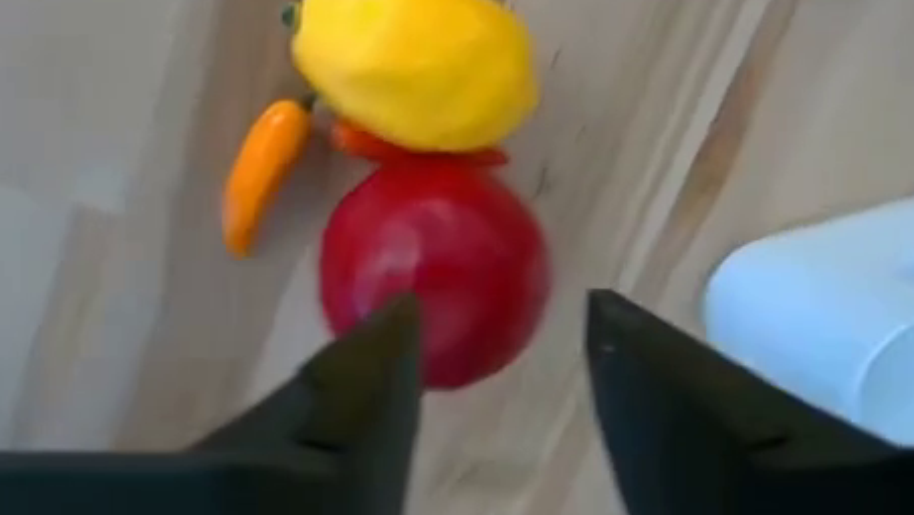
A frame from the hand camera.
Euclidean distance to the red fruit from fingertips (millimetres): 62
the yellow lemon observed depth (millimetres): 162
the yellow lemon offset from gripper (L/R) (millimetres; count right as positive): -20
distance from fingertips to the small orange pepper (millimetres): 112
